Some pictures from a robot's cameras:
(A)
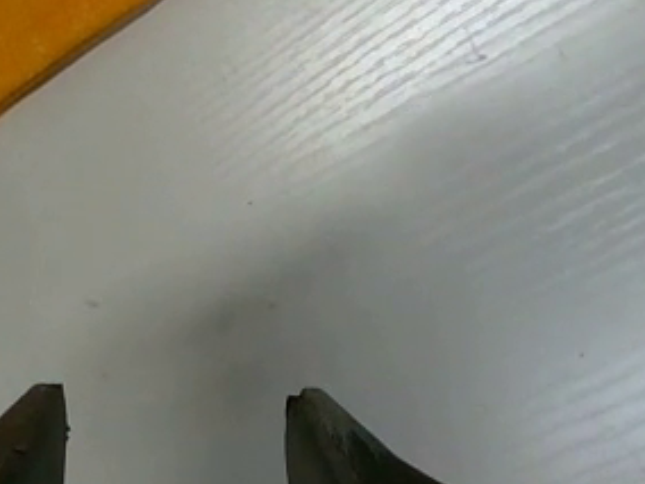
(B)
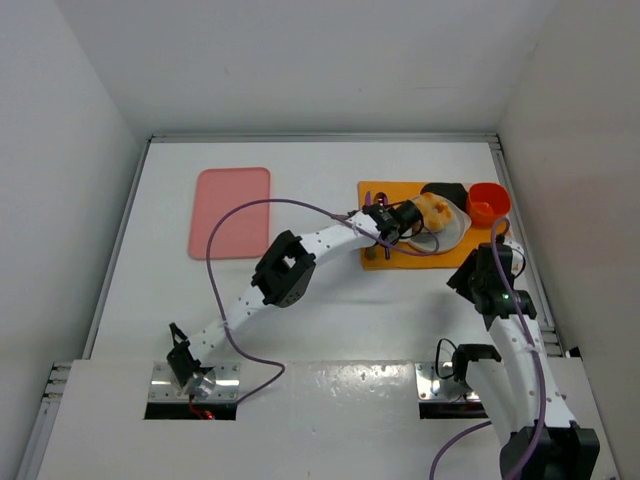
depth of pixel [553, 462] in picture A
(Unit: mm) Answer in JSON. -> {"result_mm": 224}
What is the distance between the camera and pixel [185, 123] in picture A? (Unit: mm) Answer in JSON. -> {"result_mm": 222}
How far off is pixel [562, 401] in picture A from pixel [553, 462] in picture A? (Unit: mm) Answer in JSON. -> {"result_mm": 16}
